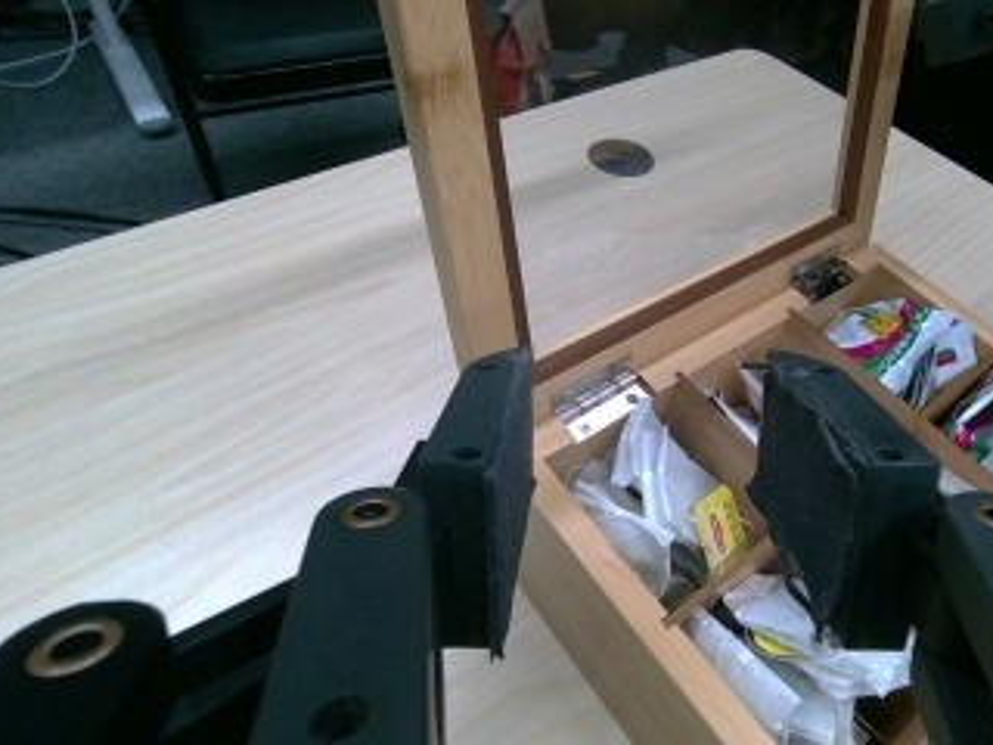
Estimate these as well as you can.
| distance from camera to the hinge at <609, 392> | 25.6 centimeters |
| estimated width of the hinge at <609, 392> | 2.0 centimeters |
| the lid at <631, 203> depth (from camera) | 25.3 centimeters |
